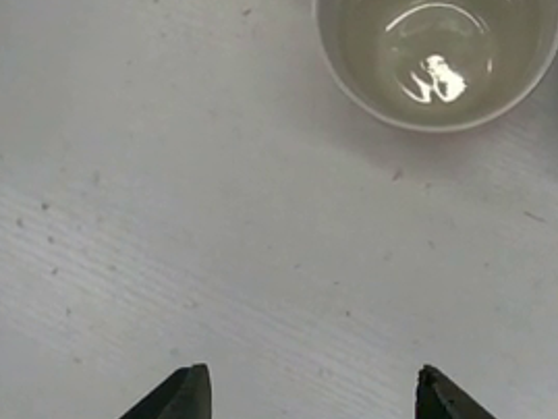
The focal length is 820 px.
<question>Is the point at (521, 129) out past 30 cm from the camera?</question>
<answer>yes</answer>
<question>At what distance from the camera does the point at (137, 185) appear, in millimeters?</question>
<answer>391</answer>
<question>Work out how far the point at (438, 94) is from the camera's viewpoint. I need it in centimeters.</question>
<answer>36.2</answer>
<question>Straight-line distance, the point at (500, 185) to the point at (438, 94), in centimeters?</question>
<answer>4.9</answer>
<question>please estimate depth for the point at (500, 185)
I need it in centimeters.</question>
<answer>35.9</answer>
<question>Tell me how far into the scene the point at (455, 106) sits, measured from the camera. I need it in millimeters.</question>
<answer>360</answer>
